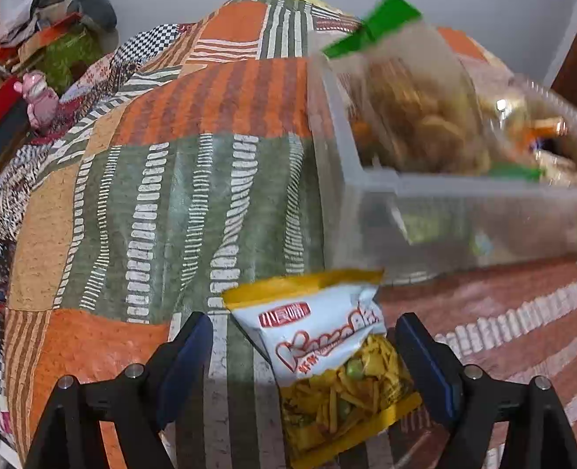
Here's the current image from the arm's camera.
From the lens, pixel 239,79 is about 20.3 centimetres away.
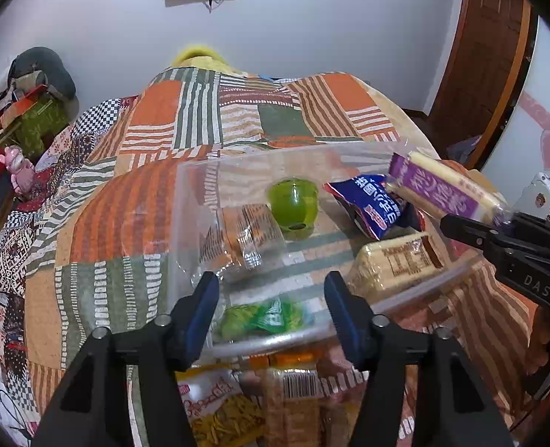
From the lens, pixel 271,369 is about 13.3 centimetres away.
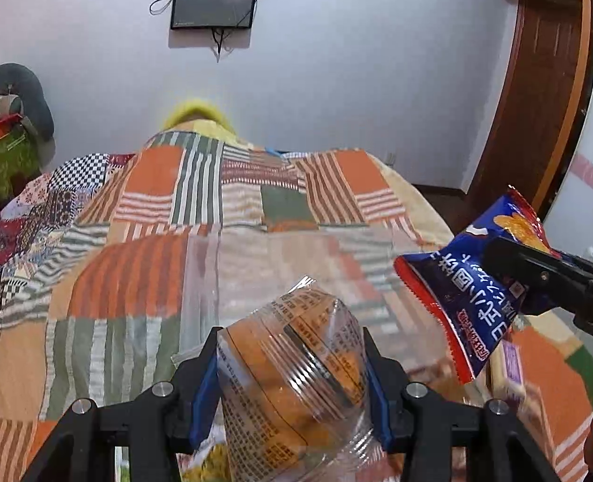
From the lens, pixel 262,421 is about 7.4 centimetres away.
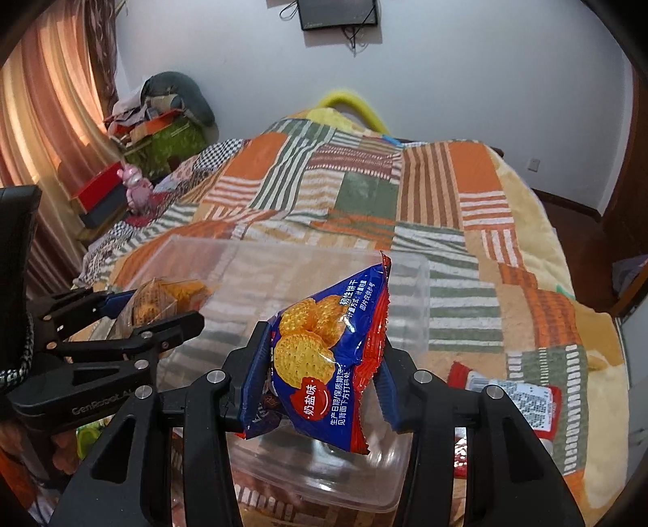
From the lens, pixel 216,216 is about 48.4 centimetres away.
